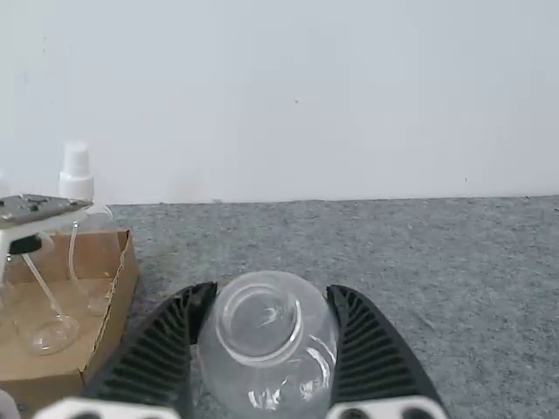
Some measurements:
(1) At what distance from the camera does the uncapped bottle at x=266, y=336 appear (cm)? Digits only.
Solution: 11.1
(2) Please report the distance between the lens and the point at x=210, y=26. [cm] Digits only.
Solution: 41.9
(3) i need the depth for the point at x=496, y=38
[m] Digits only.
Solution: 0.452
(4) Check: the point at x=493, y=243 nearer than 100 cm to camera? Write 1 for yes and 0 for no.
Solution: 1
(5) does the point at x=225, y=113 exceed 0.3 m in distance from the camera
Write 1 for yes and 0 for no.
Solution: 1
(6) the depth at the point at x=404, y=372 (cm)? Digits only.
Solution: 8.5
